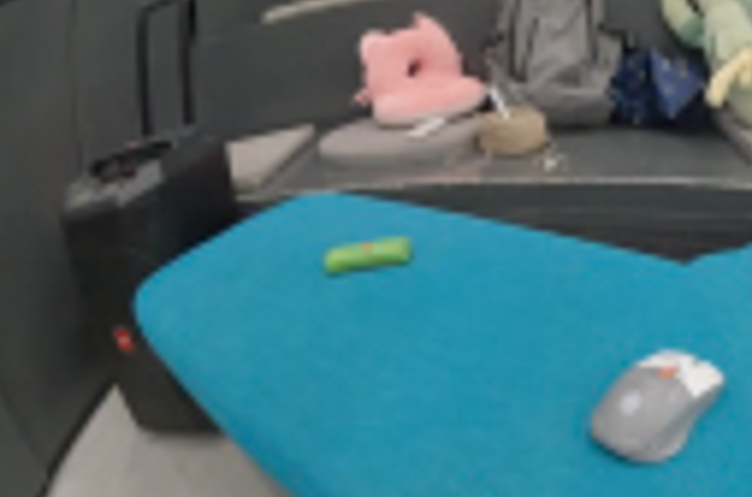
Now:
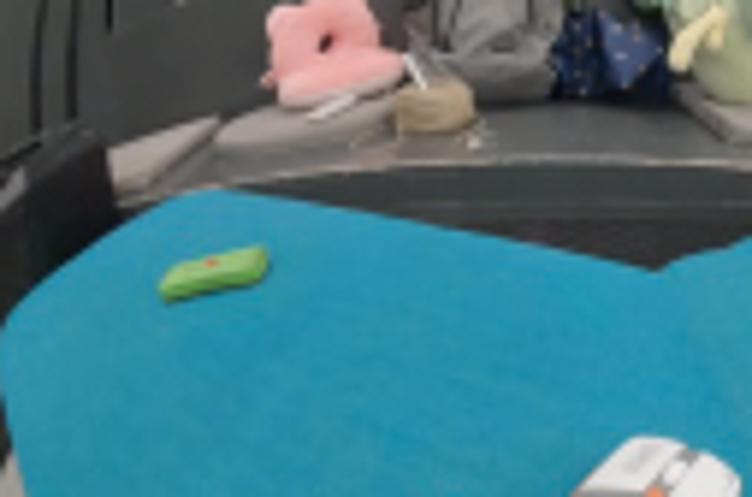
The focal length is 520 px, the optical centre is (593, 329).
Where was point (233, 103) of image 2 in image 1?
[328, 115]
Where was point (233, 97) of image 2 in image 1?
[327, 110]
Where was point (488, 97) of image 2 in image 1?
[558, 122]
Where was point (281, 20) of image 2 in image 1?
[373, 47]
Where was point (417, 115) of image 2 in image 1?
[501, 139]
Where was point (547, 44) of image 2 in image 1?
[607, 78]
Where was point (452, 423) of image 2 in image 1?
[557, 343]
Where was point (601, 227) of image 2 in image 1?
[649, 234]
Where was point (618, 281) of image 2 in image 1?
[658, 269]
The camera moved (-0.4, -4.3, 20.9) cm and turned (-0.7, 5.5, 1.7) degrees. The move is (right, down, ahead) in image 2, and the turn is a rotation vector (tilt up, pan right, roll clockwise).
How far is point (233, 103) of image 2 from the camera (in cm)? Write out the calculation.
In image 1: (328, 115)
Lens distortion: too large to triangulate
Depth by eye ≈ 100.5 cm
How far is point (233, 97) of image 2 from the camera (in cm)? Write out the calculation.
In image 1: (327, 110)
Lens distortion: too large to triangulate
Depth by eye ≈ 99.6 cm
